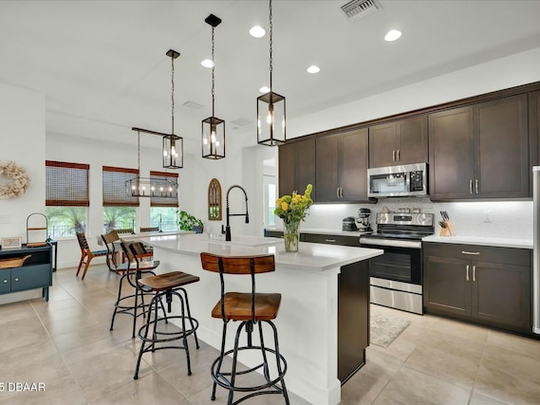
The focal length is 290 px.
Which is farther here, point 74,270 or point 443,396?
point 74,270

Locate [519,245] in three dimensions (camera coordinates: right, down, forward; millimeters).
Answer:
(2531, 433, 2886)

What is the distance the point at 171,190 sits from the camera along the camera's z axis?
22.4 ft

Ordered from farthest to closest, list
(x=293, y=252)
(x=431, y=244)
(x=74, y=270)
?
(x=74, y=270)
(x=431, y=244)
(x=293, y=252)

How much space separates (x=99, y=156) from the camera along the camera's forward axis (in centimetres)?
705

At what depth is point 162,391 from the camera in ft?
6.89

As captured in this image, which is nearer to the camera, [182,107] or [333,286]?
[333,286]

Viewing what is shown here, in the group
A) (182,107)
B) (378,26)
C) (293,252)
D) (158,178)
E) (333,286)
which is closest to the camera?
(333,286)

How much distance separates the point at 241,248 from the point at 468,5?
287 centimetres

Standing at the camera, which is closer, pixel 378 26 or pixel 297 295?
pixel 297 295

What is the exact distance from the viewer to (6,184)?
13.3ft

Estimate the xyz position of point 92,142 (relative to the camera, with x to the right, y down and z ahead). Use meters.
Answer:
(-4.26, -1.43, 6.96)

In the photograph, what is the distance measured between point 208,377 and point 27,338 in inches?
84.2

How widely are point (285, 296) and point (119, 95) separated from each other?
4046mm

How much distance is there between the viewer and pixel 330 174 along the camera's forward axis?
4785 mm

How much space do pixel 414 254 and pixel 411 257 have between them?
0.17 ft

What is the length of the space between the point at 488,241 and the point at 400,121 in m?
1.83

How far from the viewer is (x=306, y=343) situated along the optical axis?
2.00 metres

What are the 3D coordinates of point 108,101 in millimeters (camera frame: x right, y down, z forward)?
(-2601, -1623, 4676)

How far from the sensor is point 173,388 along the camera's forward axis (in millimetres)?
2136

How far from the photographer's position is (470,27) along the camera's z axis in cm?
273

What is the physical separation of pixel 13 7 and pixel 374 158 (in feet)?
13.9

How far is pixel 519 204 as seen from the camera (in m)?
3.28
